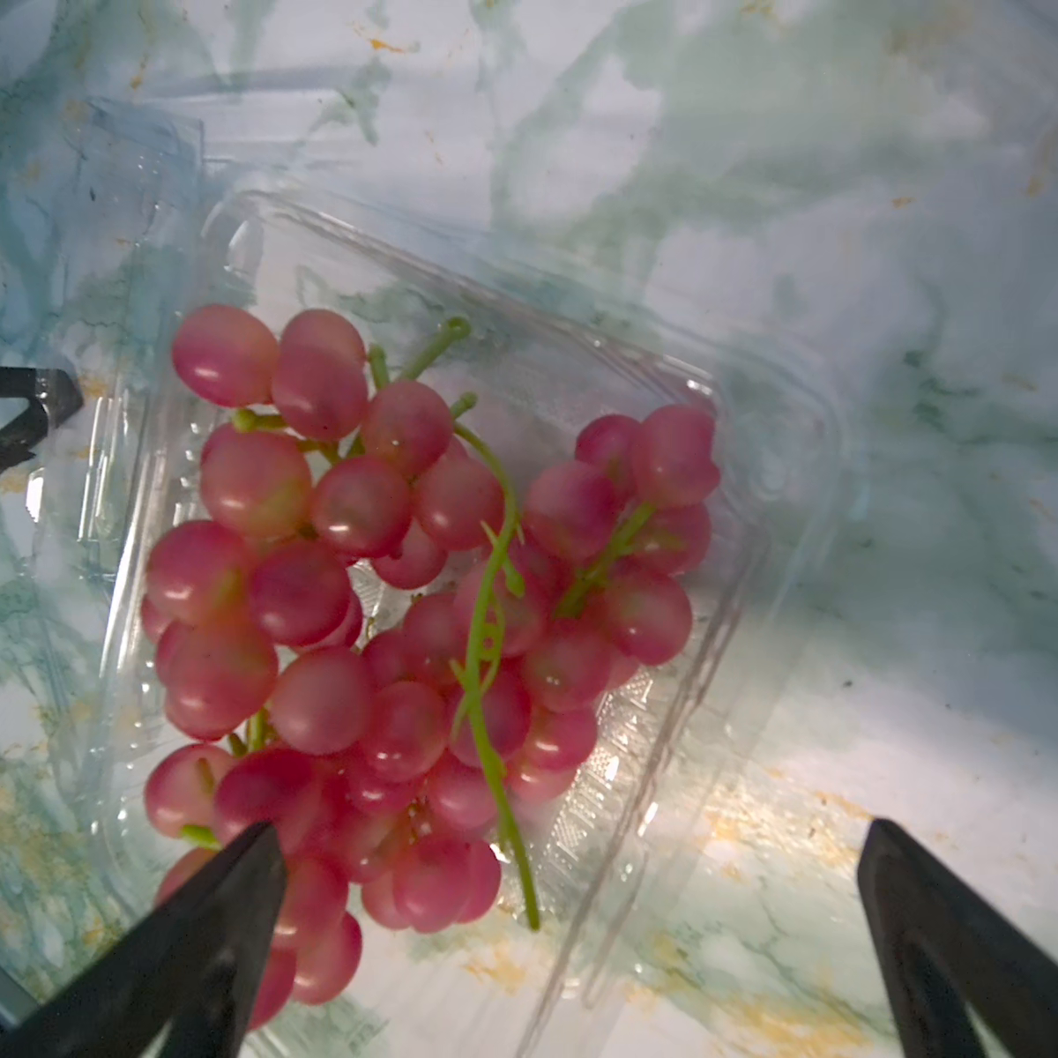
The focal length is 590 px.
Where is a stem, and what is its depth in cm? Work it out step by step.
Location: (589, 578)
Edges: (559, 617), (650, 505)
Size in the image = √((650 - 559)² + (617 - 505)²) = 144 px
Real size ≈ 2.8 cm
Depth = focal length · real size / size in the image = 590 · 2.8 / 144 = 11.5 cm
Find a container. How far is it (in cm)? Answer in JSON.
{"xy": [478, 989], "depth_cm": 17.3}
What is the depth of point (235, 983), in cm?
8.8
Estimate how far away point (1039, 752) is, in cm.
11.5
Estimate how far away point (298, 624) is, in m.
0.107
